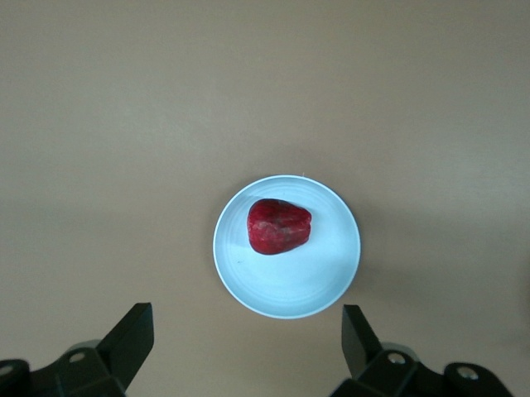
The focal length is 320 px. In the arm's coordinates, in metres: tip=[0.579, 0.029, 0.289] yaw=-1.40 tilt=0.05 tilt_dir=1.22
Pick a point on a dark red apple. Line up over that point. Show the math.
Dark red apple: pixel (278, 225)
Going straight down, the gripper lands at: (267, 244)
Error right in the image ~ 0.013 m
Error up in the image ~ 0.024 m
Image right, in the arm's axes = (cos(yaw), sin(yaw)) = (cos(-1.40), sin(-1.40)) = (0.170, -0.985)
Image up, in the arm's axes = (-sin(yaw), cos(yaw)) = (0.985, 0.170)
Move = error right * image right + error up * image up = 0.013 * (0.170, -0.985) + 0.024 * (0.985, 0.170) = (0.026, -0.009) m
Goal = tip + move = (0.579, 0.029) + (0.026, -0.009) = (0.605, 0.020) m
Length of the move = sqrt(0.026**2 + (-0.009)**2) = 0.028 m
Lined up already (within 0.02 m)? 0.028 >= 0.02, so no
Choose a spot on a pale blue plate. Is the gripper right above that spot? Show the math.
Pale blue plate: pixel (293, 284)
Going straight down, the gripper lands at: (267, 244)
Error right in the image ~ 0.032 m
Error up in the image ~ -0.074 m
Image right, in the arm's axes = (cos(yaw), sin(yaw)) = (cos(-1.40), sin(-1.40)) = (0.170, -0.985)
Image up, in the arm's axes = (-sin(yaw), cos(yaw)) = (0.985, 0.170)
Move = error right * image right + error up * image up = 0.032 * (0.170, -0.985) + (-0.074) * (0.985, 0.170) = (-0.067, -0.044) m
Goal = tip + move = (0.579, 0.029) + (-0.067, -0.044) = (0.512, -0.015) m
Length of the move = sqrt((-0.067)**2 + (-0.044)**2) = 0.080 m
Lined up (within 0.02 m)? 0.080 >= 0.02, so no
